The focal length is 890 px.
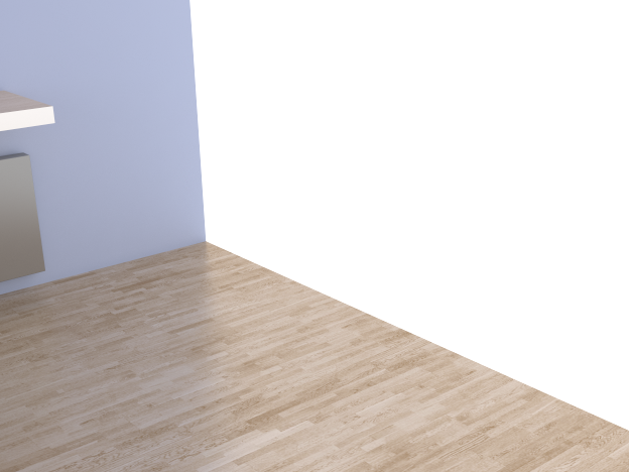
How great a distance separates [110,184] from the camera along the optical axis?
158 inches

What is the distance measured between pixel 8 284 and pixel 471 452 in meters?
2.19

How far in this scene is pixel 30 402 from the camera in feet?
9.56

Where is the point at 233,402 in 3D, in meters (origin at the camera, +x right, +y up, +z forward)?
(-0.26, -0.54, 2.88)

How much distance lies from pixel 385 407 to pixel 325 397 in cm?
21

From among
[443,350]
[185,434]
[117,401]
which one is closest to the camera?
[185,434]

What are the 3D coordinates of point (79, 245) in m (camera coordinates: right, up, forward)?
(-1.04, -0.04, 3.98)

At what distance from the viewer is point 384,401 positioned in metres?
2.87

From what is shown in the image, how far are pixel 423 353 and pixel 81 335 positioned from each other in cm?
130

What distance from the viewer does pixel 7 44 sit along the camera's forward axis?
3.58 meters

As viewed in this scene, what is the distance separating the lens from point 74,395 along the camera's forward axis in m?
2.95

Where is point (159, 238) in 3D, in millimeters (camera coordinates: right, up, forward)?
(-729, -13, 4239)

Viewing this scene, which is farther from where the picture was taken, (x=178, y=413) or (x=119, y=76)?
(x=119, y=76)

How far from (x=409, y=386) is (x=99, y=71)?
194cm

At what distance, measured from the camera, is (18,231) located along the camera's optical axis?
12.2 ft

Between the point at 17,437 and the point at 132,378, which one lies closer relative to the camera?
the point at 17,437

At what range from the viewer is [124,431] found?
2730 mm

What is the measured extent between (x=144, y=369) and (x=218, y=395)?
1.12ft

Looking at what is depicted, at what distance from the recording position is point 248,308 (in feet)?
11.9

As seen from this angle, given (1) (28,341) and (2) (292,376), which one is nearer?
(2) (292,376)

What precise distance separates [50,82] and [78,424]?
1.58 metres

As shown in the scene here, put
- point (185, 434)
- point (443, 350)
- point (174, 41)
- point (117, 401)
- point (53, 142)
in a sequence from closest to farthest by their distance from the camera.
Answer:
point (185, 434), point (117, 401), point (443, 350), point (53, 142), point (174, 41)

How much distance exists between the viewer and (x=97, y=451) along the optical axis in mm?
2626
